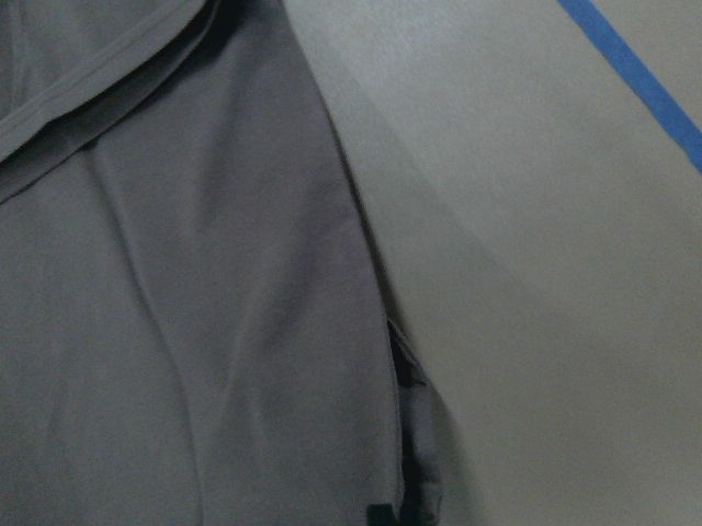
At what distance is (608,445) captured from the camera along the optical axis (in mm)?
204

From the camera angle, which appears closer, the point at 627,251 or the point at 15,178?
the point at 627,251

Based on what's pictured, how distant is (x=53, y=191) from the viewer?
11.27 inches

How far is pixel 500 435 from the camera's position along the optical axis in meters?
0.215

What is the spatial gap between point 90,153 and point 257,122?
0.101 m

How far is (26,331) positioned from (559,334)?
0.282 meters

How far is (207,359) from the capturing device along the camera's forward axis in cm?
24.7

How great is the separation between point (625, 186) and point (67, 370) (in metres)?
0.292

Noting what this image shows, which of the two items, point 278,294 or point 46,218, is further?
point 46,218

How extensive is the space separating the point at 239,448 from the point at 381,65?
0.622 feet

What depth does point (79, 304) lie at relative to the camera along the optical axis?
0.276 metres

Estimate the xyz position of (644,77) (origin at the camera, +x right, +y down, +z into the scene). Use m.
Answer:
(0.119, -0.075, 0.207)

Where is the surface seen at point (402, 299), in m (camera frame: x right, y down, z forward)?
(0.023, 0.017, 0.230)

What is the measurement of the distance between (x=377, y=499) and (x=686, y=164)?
18.1 cm

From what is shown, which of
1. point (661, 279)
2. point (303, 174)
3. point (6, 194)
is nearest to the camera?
point (661, 279)

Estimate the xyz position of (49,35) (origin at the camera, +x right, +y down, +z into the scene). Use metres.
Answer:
(-0.172, -0.129, 0.287)

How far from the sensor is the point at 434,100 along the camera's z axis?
0.230 m

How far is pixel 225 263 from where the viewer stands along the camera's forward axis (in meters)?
0.251

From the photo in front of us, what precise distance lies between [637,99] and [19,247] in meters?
0.326

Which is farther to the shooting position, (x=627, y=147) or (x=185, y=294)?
(x=185, y=294)

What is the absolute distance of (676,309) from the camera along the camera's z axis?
0.199 m

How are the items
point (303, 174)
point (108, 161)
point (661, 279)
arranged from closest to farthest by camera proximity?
point (661, 279)
point (303, 174)
point (108, 161)

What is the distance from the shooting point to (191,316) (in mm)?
252
